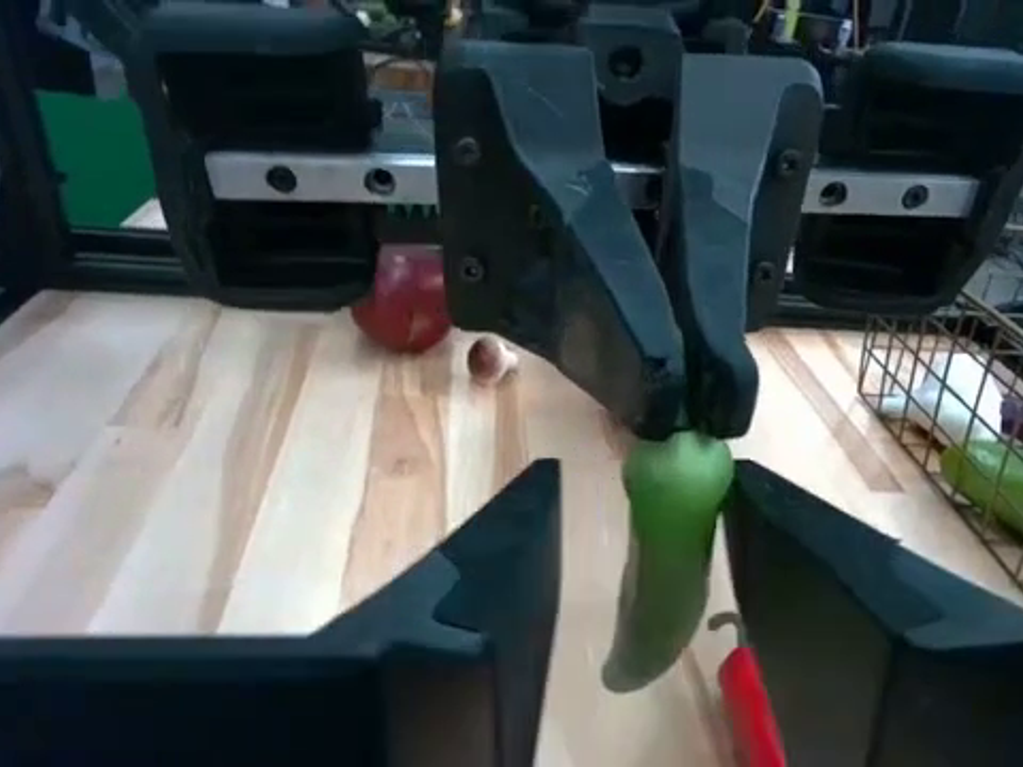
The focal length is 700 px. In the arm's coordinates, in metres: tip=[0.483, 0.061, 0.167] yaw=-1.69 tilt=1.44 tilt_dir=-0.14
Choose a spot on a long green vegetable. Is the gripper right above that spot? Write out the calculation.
Long green vegetable: pixel (668, 533)
Spot straight below the gripper: (659, 495)
Offset right in the picture ≈ 0.000 m
Offset up in the picture ≈ -0.013 m
Picture right, in the arm's axes = (cos(yaw), sin(yaw)) = (cos(-1.69), sin(-1.69)) = (-0.119, -0.993)
Picture up, in the arm's axes = (-sin(yaw), cos(yaw)) = (0.993, -0.119)
Move = offset right · picture right + offset up · picture up = 0.000 · (-0.119, -0.993) + (-0.013) · (0.993, -0.119) = (-0.013, 0.002) m
Goal = tip + move = (0.483, 0.061) + (-0.013, 0.002) = (0.470, 0.063) m
Distance to move = √((-0.013)² + 0.002²) = 0.013 m
Lined up (within 0.02 m)? 0.013 < 0.02, so yes
